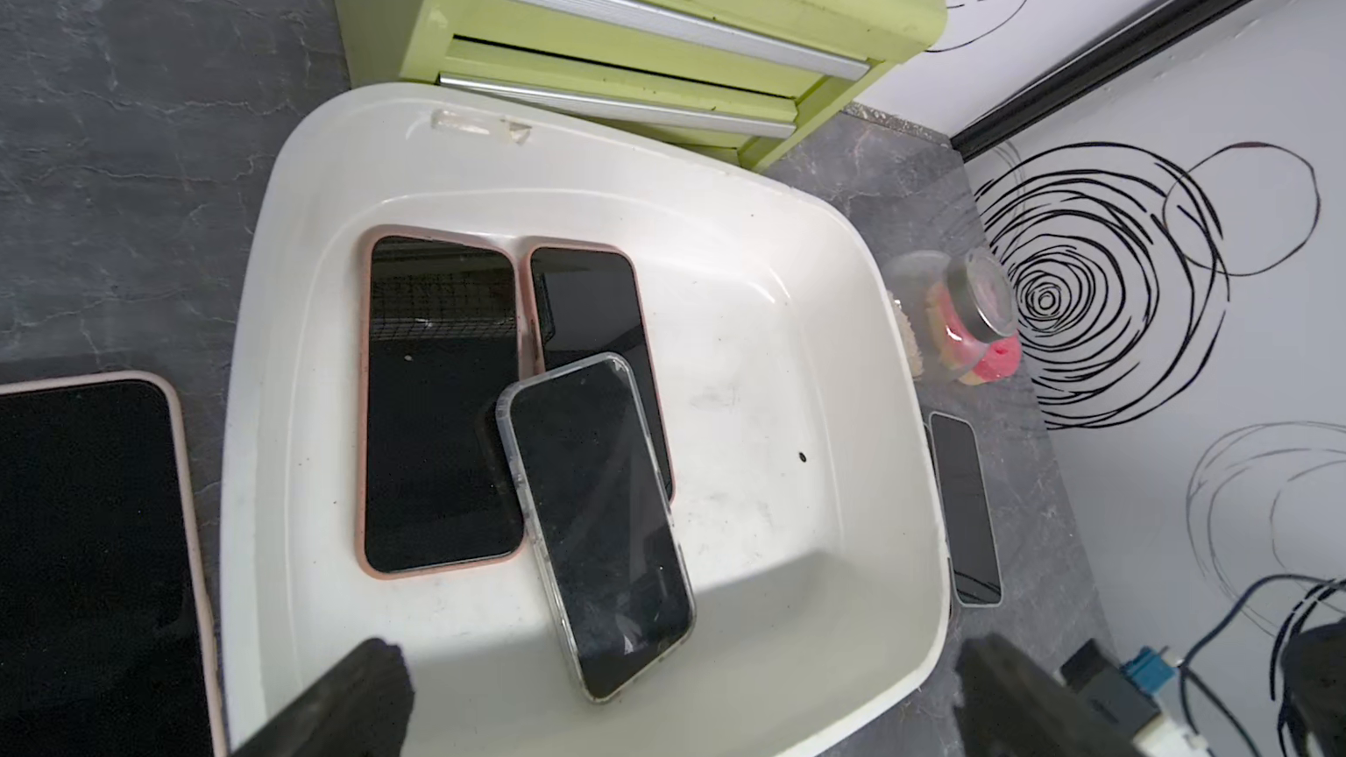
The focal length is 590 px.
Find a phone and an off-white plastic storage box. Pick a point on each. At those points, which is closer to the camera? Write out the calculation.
Phone: pixel (570, 419), depth ~ 30.9 cm
Off-white plastic storage box: pixel (804, 499), depth ~ 40.6 cm
Comparison: 30.9 < 40.6
Closer to the camera: phone
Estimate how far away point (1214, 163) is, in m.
0.591
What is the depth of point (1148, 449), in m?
0.633
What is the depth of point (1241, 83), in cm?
57.4
